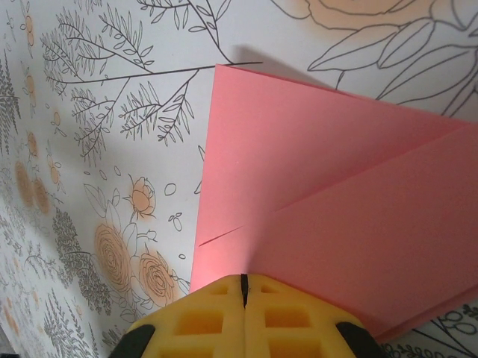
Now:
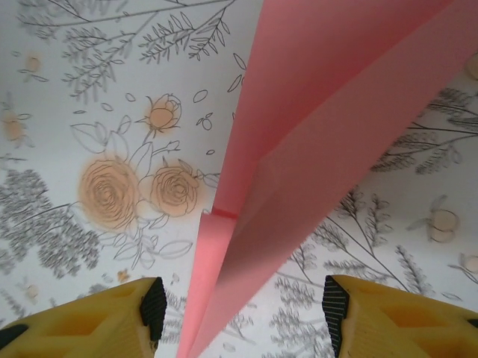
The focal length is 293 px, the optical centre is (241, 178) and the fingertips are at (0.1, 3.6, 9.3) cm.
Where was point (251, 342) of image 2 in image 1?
out of view
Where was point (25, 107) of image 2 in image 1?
[57, 156]
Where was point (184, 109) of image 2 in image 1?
[158, 199]
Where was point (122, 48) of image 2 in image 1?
[107, 115]
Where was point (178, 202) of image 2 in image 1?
[159, 293]
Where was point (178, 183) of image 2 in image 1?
[158, 275]
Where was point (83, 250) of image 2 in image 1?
[101, 297]
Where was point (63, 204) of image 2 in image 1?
[87, 252]
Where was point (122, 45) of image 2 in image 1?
[106, 112]
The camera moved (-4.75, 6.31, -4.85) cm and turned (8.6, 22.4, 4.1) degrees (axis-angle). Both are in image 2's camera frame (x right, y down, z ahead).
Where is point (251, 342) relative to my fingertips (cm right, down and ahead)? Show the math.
Match in image 1: out of view, so can't triangulate
Depth ≈ 14.5 cm
Right of the camera = (x − centre x) × depth / focal length = (251 − 241) × 14.5 / 293 = 0.5 cm
Down from the camera = (y − centre y) × depth / focal length = (342 − 178) × 14.5 / 293 = 8.1 cm
From the fingertips = (right, down, depth) − fingertips = (0.5, 8.1, 14.5) − (0.1, 3.6, 9.3) = (0.4, 4.5, 5.2) cm
Between the fingers? no
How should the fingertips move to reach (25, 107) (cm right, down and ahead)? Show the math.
Match in image 1: (57, 156)
Lens distortion: small
Corrected for the turn = (57, 156) rotated by (-8.6, -22.4, -4.1) degrees = (-172, 226)
Disparity in x = -172 − 25 = -197 px
Pixels from centre = -172 − 241 = -413 px
Depth = (focal length × move right − pixels from centre × move ahead) / disparity = (293 × (-4.75) − (-413) × (-4.85)) / (-197) = (-1391.75 − 2003.05) / (-197) = -3394.8 / (-197) = 17.2 cm
Right of the camera ≈ -12.9 cm
Down from the camera ≈ -4.3 cm
From the fingertips = (right, down, depth) − fingertips = (-12.9, -4.3, 17.2) − (0.1, 3.6, 9.3) = (-13.0, -7.9, 7.9) cm
Between the fingers? no
